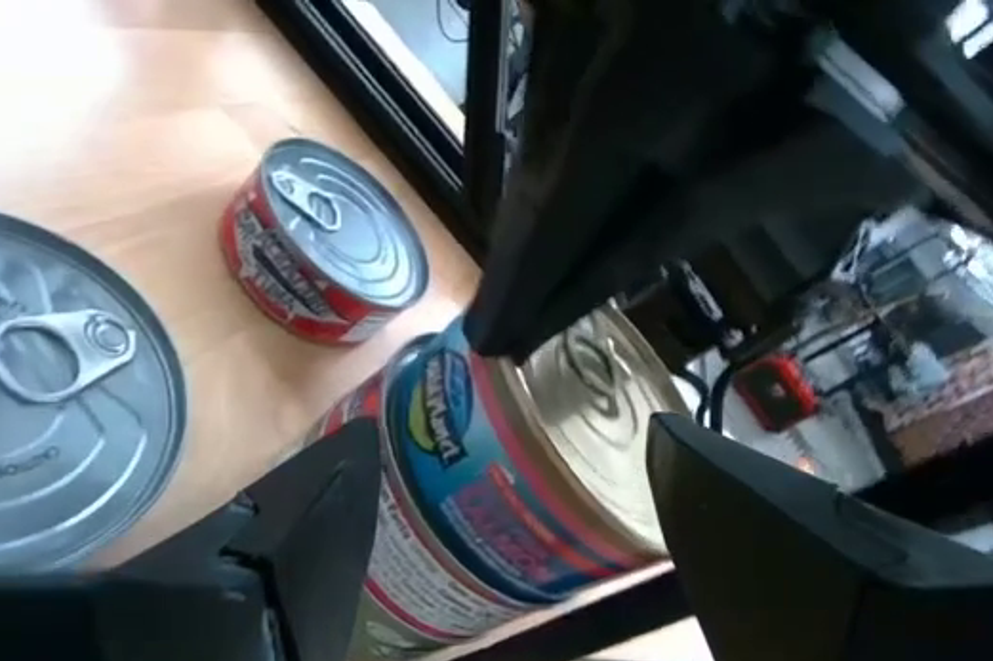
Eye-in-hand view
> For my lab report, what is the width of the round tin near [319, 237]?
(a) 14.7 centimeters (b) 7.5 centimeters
(b)
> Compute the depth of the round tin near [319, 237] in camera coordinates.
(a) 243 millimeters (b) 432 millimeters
(a)
